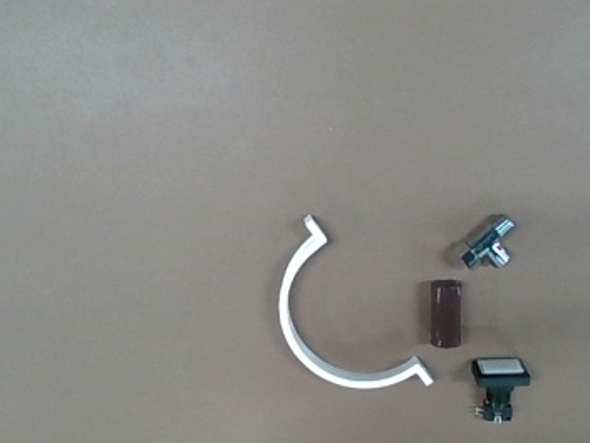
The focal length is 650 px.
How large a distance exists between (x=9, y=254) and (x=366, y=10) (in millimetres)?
409

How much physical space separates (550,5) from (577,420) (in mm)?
403

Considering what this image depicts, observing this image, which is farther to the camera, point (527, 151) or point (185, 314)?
point (185, 314)

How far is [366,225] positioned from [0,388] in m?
0.41

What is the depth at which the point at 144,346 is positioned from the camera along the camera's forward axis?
64.9 centimetres

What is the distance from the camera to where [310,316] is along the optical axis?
0.64 meters

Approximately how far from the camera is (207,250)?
2.073ft

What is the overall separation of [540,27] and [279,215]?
293mm

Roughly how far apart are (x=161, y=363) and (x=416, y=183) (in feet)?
1.01

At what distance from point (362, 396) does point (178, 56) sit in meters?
0.37

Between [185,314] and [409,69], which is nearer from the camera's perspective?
[409,69]

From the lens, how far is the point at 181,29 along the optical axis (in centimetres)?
60.5

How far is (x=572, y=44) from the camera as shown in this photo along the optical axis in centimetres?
58.5

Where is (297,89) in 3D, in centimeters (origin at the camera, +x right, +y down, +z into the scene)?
(0.3, -11.9, 60.6)

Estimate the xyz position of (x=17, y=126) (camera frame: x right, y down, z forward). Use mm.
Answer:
(-257, -87, 626)

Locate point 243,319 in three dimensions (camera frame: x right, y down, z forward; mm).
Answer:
(-50, 97, 639)

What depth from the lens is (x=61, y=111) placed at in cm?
62.1

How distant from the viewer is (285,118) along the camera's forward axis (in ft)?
2.00

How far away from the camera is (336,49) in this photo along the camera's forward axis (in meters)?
0.60

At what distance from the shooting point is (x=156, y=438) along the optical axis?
0.66 meters
